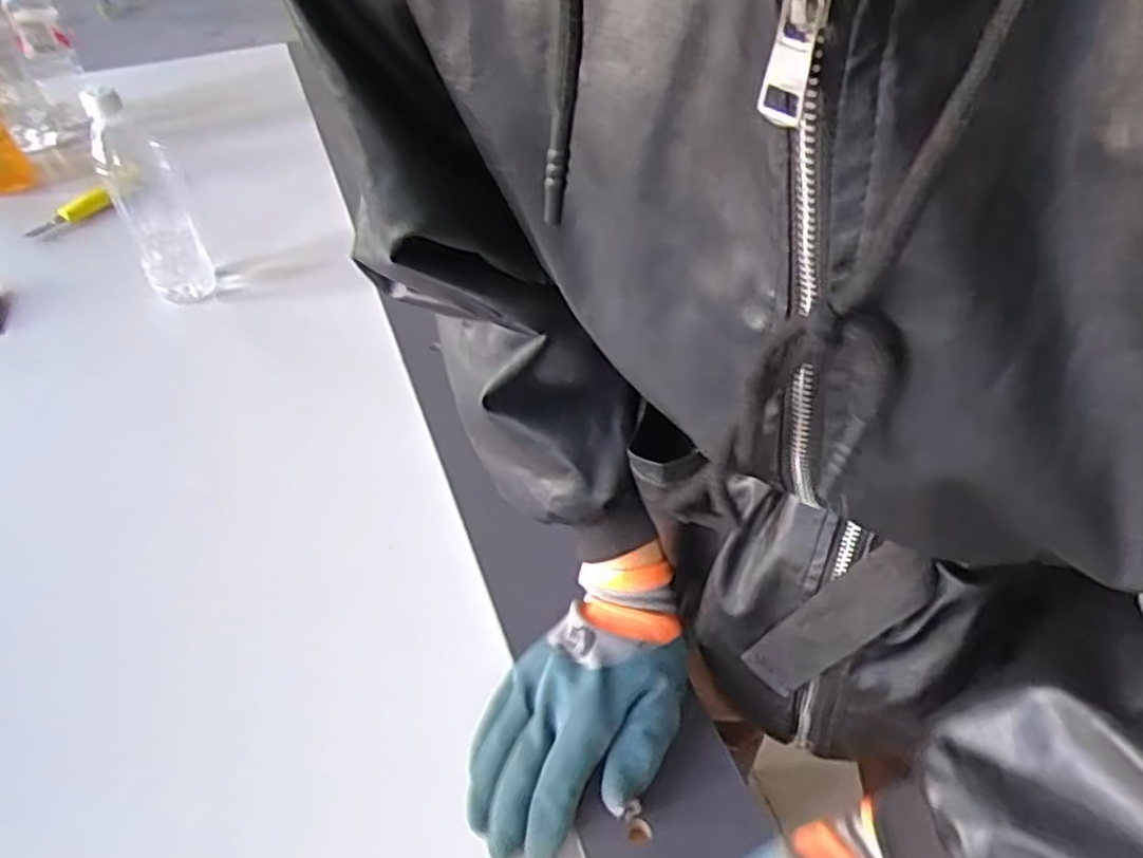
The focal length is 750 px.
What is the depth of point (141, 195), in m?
0.74
